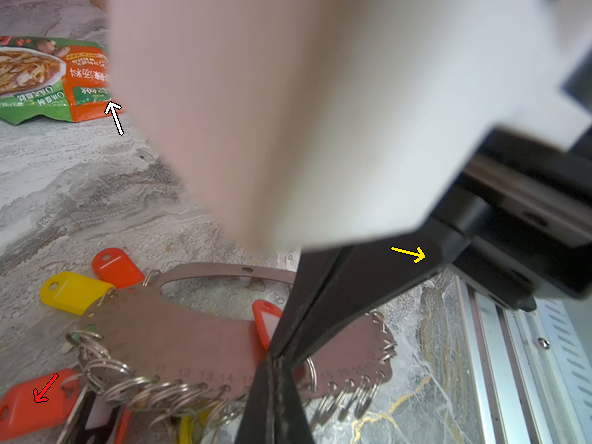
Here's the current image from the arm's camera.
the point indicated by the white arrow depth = 0.27 m
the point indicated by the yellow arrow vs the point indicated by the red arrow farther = the point indicated by the red arrow
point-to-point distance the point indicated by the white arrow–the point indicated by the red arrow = 0.27 m
